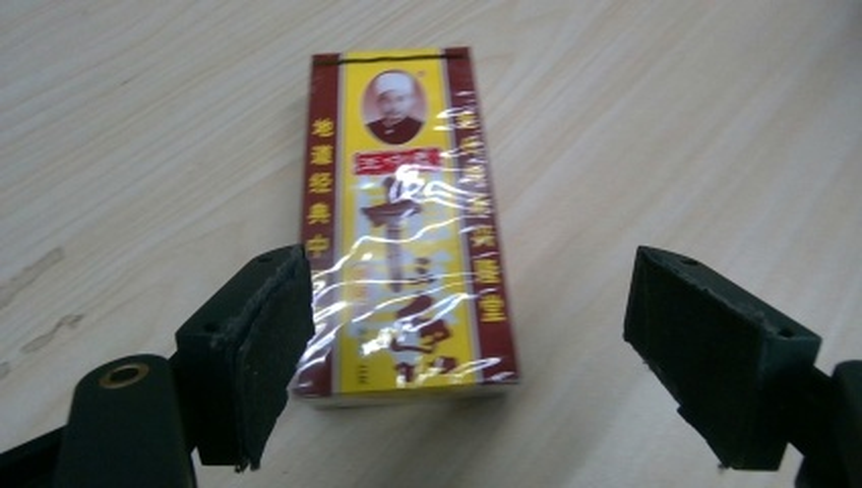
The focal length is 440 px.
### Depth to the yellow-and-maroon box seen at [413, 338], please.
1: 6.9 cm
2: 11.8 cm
2: 11.8 cm

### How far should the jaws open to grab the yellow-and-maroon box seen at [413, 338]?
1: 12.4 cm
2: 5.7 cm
2: 5.7 cm

